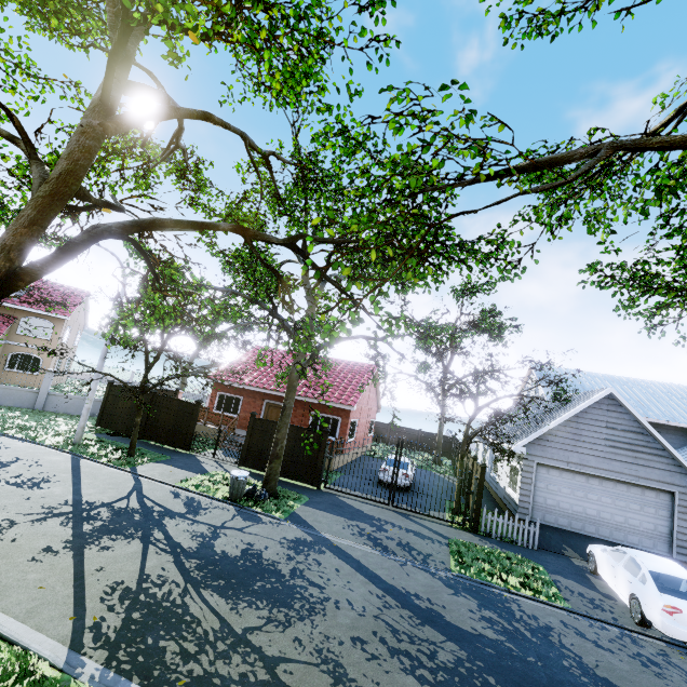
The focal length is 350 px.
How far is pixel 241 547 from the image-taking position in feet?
29.4

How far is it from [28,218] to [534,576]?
1497 centimetres

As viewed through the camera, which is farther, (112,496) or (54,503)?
(112,496)

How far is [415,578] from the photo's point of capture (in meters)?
9.14

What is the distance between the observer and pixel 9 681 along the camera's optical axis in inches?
170

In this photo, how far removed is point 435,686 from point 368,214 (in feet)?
26.8

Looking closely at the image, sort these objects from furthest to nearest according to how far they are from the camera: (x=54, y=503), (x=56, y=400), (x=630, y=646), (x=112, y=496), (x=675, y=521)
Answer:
(x=56, y=400) > (x=675, y=521) > (x=112, y=496) > (x=54, y=503) > (x=630, y=646)

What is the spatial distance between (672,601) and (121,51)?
54.3ft

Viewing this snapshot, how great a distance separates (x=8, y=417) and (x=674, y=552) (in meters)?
30.4

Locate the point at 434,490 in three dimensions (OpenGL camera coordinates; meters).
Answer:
(5.06, -8.19, -19.16)

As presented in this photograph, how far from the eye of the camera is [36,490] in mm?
9906

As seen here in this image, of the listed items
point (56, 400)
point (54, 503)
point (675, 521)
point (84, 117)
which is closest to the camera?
point (84, 117)

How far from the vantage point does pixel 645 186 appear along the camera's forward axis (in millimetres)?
5623

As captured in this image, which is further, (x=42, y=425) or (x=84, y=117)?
(x=42, y=425)

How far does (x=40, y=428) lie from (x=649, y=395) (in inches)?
1411

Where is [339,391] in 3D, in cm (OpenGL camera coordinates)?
(-25, -308, -2213)

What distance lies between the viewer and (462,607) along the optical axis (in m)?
8.15

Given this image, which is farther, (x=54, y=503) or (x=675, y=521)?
(x=675, y=521)

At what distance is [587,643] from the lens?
768 centimetres

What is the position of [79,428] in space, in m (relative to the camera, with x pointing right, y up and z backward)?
(-11.51, -3.69, -15.04)

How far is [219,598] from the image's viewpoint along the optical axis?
6726 mm

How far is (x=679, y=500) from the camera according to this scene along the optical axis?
1361cm

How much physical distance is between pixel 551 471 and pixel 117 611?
623 inches
